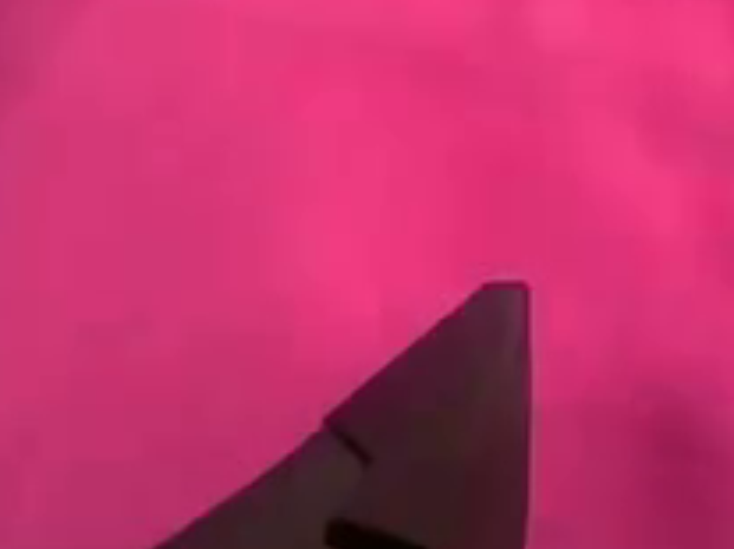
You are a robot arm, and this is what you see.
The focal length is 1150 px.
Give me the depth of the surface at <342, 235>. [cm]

14

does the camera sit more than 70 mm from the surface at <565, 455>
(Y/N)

Y

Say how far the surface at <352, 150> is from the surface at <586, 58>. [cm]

3

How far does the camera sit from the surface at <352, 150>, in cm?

14

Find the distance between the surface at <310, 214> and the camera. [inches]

6

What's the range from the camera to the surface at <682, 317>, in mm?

137

